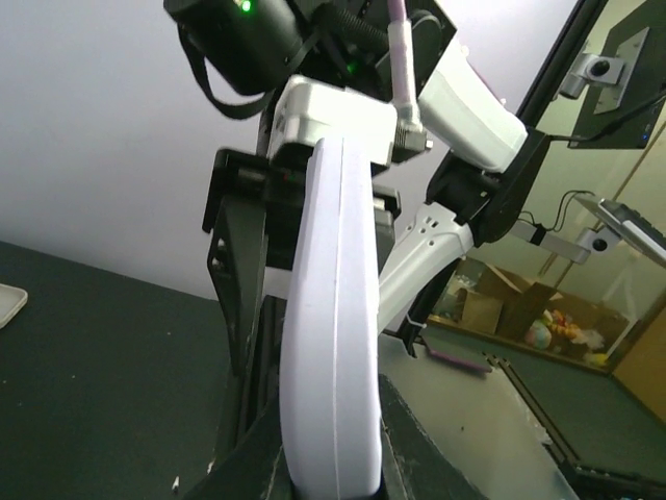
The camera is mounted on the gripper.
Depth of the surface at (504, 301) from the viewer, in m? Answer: Approximately 2.888 m
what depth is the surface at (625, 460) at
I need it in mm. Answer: Approximately 2152 mm
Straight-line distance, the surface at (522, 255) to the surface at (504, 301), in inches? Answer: Approximately 14.1 in
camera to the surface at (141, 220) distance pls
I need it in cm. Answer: Approximately 69.4 cm
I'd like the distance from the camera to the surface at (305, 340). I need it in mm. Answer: Approximately 61 mm
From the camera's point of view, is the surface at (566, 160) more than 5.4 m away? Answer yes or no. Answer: No
